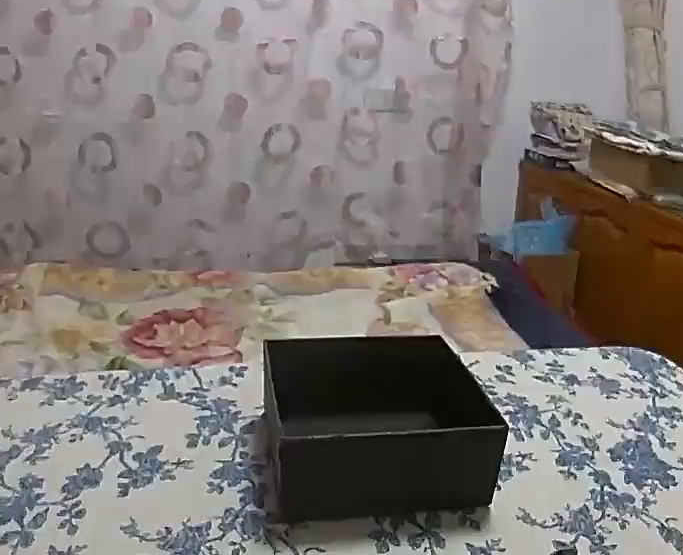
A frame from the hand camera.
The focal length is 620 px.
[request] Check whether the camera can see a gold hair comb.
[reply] nope
[request] Where in the image can you see a flowered cover?
[reply] column 209, row 317
